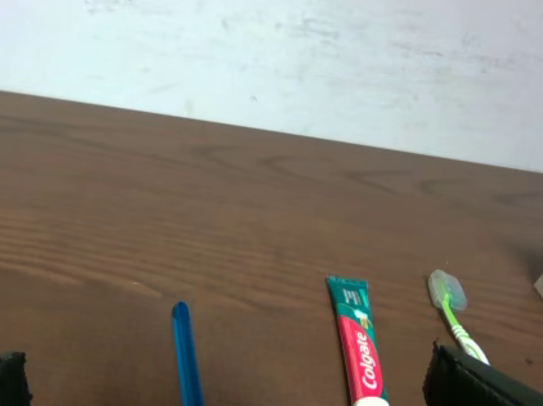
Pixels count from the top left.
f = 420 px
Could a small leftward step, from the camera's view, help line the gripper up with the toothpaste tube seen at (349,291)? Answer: no
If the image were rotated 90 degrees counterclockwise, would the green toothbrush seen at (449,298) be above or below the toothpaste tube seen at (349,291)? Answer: above
